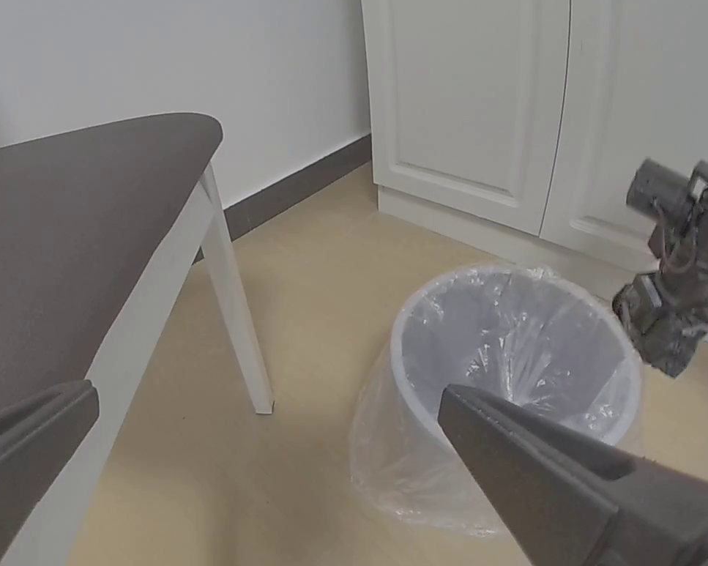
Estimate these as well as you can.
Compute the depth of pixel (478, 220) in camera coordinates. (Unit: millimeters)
797 millimeters.
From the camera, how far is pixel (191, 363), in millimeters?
It's about 622 millimeters away.
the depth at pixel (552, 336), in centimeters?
Pixel (552, 336) sits about 41.0 centimeters away.
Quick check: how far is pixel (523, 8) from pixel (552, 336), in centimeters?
About 48.0 centimeters, straight-line.
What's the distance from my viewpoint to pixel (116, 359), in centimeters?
It's about 15.0 centimeters away.
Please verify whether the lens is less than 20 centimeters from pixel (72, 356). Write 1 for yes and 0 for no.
1
